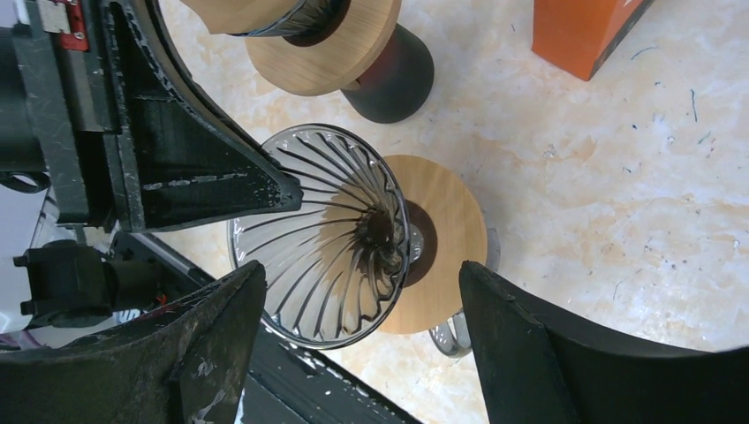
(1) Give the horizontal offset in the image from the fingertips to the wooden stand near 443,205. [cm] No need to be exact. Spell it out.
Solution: five centimetres to the right
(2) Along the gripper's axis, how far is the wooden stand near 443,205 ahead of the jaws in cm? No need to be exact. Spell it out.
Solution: eight centimetres
